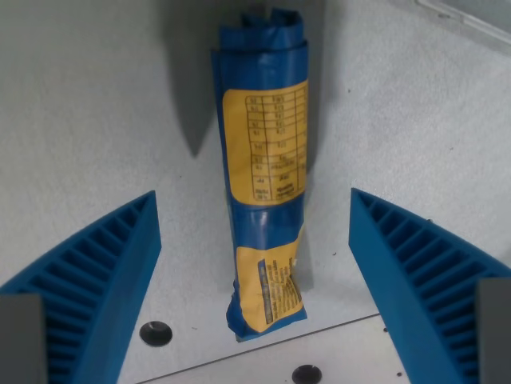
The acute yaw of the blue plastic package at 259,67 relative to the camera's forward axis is 1°.
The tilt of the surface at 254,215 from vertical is 75°.
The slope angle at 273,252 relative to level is 11°.
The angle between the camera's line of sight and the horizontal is 65°.
